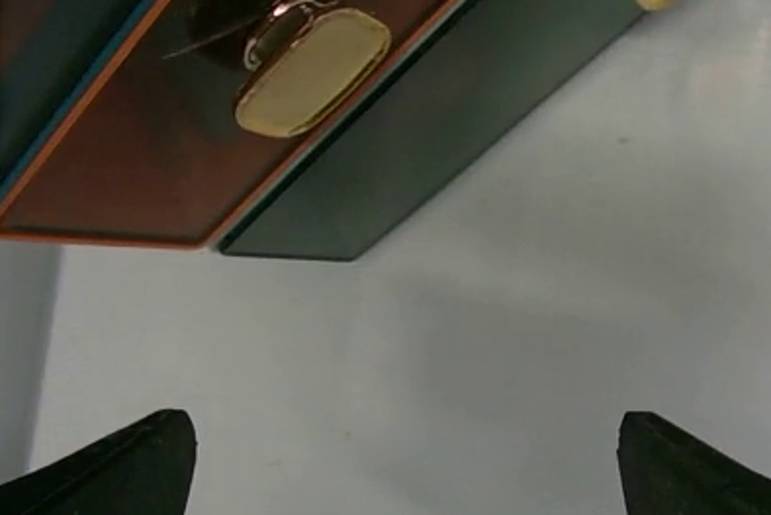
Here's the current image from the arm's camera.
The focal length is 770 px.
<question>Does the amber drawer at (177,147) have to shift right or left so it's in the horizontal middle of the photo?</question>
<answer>Right</answer>
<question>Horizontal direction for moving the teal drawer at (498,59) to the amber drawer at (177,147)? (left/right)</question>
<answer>Left</answer>
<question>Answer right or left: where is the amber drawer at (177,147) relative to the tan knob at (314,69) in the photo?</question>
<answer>Left</answer>
